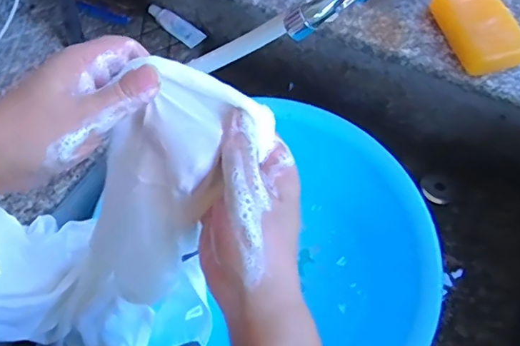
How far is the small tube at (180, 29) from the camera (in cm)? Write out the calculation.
Edges: (149, 6), (200, 42)
Physical size ≈ 9.1 cm
Apparent size = √((200 - 149)² + (42 - 6)²) = 62 px
Focal length ≈ 510 px
Depth = focal length · physical size / apparent size = 510 · 9.1 / 62 = 74.9 cm
